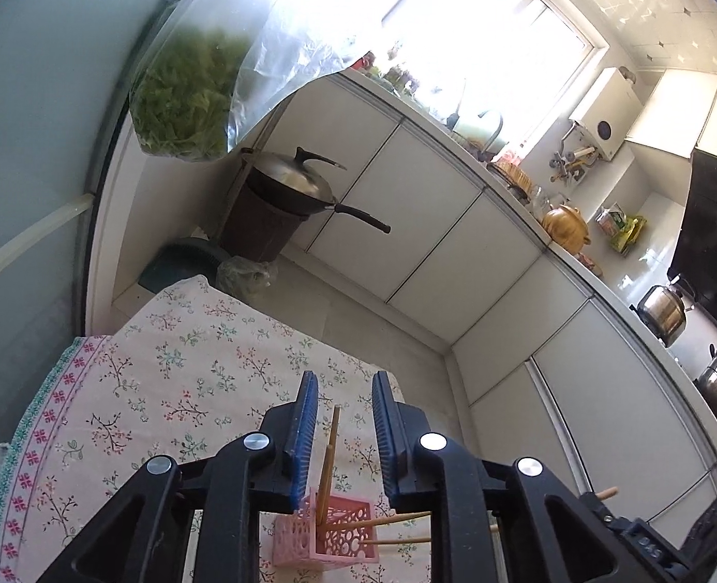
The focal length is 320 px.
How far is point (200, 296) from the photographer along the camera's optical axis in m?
0.501

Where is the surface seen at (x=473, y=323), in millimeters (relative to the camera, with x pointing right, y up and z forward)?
(540, -148, 1424)

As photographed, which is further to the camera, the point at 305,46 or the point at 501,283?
the point at 501,283

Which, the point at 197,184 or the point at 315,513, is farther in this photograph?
the point at 197,184

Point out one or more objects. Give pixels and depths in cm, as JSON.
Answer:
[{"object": "floral tablecloth", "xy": [150, 378], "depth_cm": 33.2}, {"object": "pink perforated basket", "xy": [334, 537], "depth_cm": 29.3}]

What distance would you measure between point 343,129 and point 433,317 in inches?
34.85

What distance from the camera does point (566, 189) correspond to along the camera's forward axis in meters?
1.570

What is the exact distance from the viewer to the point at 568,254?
3.474 feet

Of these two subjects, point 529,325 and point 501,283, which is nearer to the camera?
point 529,325

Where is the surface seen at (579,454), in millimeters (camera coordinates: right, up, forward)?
(615, -437, 634)

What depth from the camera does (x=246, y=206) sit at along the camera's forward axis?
0.911 meters

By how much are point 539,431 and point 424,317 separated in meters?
0.737

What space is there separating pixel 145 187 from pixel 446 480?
0.690 metres

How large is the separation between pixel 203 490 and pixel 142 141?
200 millimetres

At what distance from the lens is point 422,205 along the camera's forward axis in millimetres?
1163

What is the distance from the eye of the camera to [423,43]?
1.323 meters

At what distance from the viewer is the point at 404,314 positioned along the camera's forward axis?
142.0cm

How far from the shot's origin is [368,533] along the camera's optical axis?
259 mm
